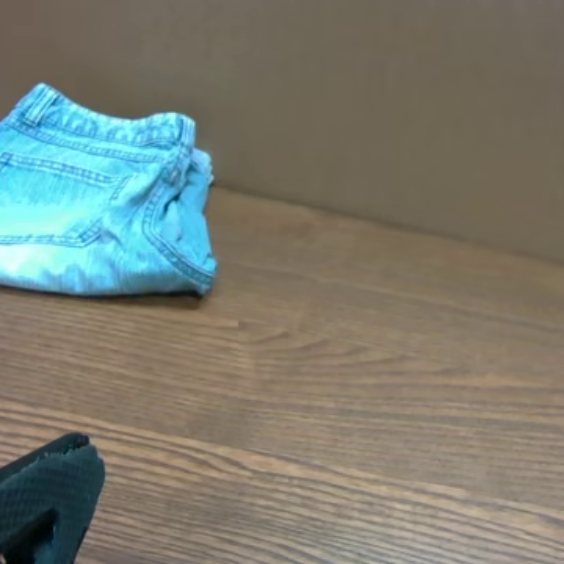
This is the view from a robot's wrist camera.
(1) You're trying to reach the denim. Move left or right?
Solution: Left.
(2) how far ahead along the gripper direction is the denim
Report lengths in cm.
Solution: Around 34.9 cm.
